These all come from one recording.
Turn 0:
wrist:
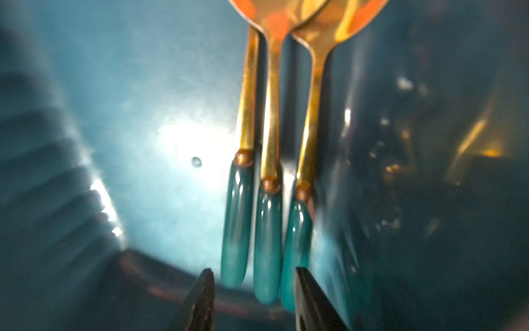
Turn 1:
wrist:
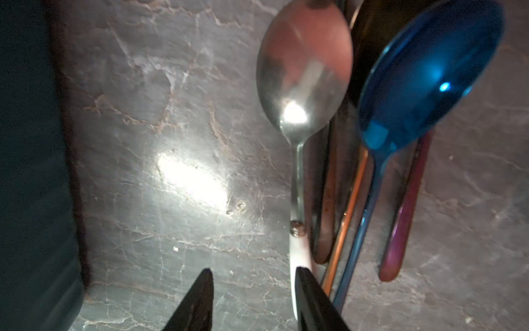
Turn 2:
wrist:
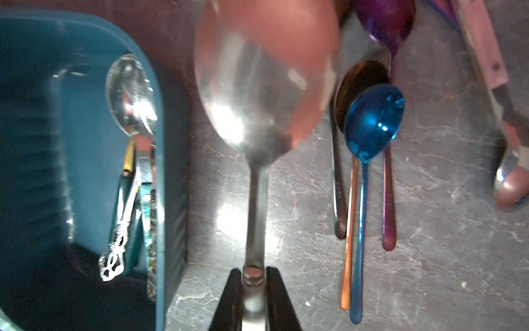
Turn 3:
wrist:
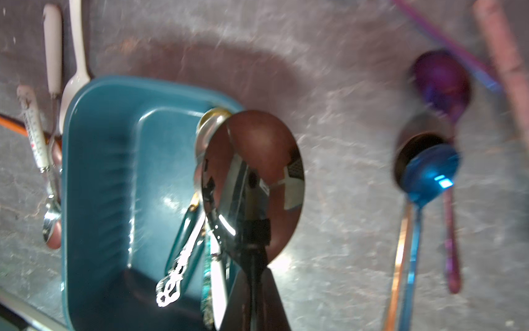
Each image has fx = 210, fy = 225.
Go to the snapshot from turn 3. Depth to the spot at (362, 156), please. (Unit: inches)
Roughly 7.9 inches.

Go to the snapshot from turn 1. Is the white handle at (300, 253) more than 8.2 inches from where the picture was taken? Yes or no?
no

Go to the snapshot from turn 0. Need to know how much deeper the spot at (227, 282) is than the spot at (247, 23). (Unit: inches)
The spot at (227, 282) is 1.9 inches farther back.

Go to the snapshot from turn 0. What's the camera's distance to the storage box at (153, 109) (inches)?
Its depth is about 3.7 inches.

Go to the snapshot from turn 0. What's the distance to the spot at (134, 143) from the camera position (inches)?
That's 4.1 inches.

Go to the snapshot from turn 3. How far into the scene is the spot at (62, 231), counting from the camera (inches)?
Estimated at 6.6 inches.

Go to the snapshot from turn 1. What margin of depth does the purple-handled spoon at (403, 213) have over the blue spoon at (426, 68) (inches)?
The gap is 1.9 inches.

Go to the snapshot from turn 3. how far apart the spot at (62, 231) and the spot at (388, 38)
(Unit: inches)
Just about 12.5 inches.

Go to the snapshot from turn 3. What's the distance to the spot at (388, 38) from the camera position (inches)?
It's 7.2 inches away.

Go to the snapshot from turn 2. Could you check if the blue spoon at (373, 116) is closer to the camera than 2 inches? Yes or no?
no

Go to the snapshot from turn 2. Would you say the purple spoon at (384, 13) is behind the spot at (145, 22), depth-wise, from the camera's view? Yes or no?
no

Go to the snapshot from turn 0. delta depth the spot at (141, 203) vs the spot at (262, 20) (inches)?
Estimated 2.2 inches.

